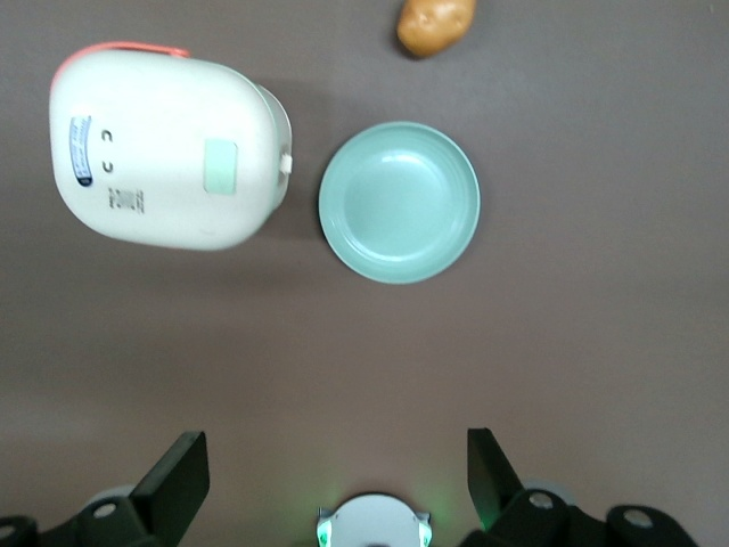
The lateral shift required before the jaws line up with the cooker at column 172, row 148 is 15.4 centimeters to the left.
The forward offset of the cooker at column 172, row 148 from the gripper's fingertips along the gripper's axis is 22.3 centimeters.
